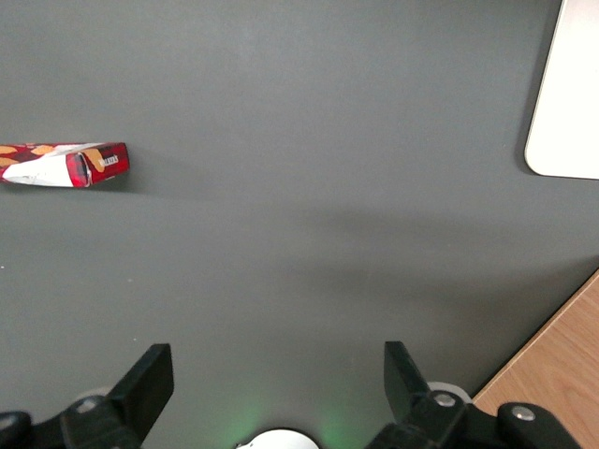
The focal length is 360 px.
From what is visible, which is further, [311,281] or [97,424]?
[311,281]

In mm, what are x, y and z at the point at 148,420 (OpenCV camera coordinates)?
(-54, 67, 126)

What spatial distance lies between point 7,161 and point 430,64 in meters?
0.566

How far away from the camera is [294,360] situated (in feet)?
2.055

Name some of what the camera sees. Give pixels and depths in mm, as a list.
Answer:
- red cookie box (66, 164): 426 mm
- tray (571, 93): 471 mm

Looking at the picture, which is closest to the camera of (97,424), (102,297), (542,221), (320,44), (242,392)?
(97,424)

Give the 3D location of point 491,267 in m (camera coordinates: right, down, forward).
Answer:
(0.292, 0.058, 0.556)

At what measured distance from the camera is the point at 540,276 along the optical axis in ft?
1.830

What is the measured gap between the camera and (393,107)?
49.0cm

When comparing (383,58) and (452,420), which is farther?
(383,58)

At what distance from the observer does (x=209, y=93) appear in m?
0.494

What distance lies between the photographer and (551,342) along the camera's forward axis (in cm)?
53.9

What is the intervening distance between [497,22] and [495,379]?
53.3cm

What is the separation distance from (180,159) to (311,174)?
7.51 inches

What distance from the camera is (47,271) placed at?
1.936ft

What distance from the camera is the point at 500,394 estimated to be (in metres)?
0.568

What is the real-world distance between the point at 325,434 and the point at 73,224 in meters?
0.572

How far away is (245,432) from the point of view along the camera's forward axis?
0.682m
